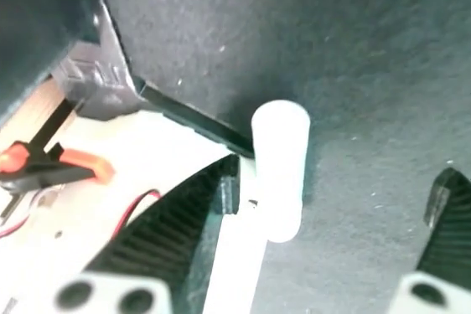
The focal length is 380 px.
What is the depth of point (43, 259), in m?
0.148
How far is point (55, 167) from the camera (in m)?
0.155
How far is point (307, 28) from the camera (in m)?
0.108
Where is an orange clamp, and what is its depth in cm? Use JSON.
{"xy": [50, 164], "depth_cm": 15.6}
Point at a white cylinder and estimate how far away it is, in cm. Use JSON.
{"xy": [280, 164], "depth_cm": 14.2}
